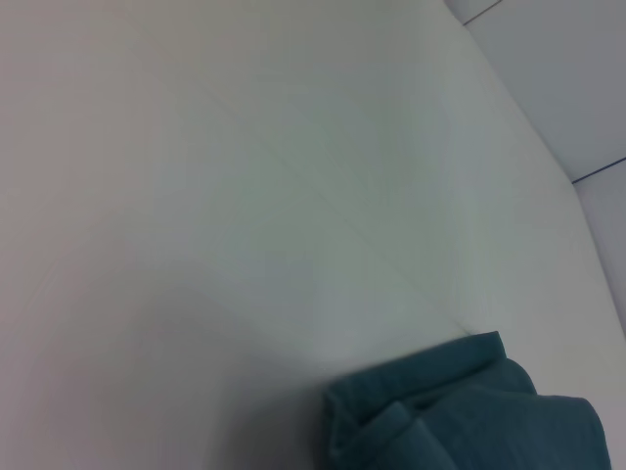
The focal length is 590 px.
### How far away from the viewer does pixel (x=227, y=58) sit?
0.307 m

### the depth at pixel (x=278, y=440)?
0.221 m

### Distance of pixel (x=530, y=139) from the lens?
0.909 m

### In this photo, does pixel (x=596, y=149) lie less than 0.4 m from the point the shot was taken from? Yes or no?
No

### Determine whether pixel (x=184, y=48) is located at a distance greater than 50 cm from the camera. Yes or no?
No

